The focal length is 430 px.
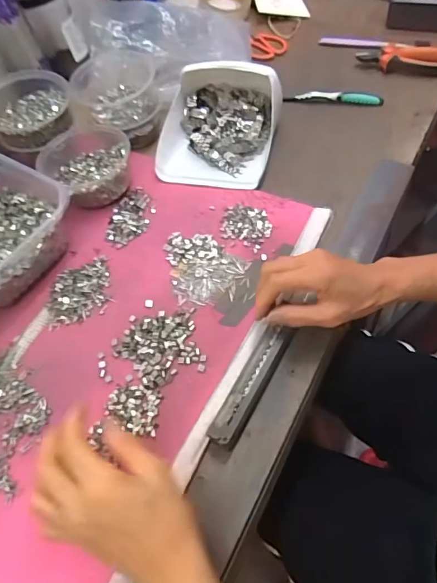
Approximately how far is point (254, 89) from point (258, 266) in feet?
0.941

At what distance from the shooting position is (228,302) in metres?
0.470

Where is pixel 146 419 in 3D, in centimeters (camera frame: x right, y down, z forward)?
(-6.5, 11.8, 41.6)

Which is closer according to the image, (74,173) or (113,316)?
(113,316)

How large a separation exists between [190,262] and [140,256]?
0.065 meters

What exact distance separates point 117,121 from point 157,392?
0.384 metres

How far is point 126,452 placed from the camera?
34.2 centimetres

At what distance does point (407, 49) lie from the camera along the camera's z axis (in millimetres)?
645

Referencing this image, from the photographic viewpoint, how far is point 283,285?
1.265ft

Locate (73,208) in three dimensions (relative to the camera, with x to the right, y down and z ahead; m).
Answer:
(-0.183, -0.108, 0.562)

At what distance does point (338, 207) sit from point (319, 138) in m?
0.125

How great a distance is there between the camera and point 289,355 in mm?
438

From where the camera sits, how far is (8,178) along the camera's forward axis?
54.0 cm

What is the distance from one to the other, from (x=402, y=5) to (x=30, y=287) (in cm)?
74.3

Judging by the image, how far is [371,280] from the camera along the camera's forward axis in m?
0.389

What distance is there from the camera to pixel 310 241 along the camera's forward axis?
1.611 ft

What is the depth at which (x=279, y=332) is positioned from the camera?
1.371 feet

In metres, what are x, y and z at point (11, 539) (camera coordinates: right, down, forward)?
(-0.172, 0.206, 0.388)

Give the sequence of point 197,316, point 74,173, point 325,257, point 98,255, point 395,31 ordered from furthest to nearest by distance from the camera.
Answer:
point 395,31, point 74,173, point 98,255, point 197,316, point 325,257

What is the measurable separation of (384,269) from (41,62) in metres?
0.581

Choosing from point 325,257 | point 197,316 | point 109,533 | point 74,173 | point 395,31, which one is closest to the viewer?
point 109,533

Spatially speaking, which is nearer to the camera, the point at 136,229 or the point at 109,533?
the point at 109,533

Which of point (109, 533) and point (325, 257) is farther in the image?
point (325, 257)
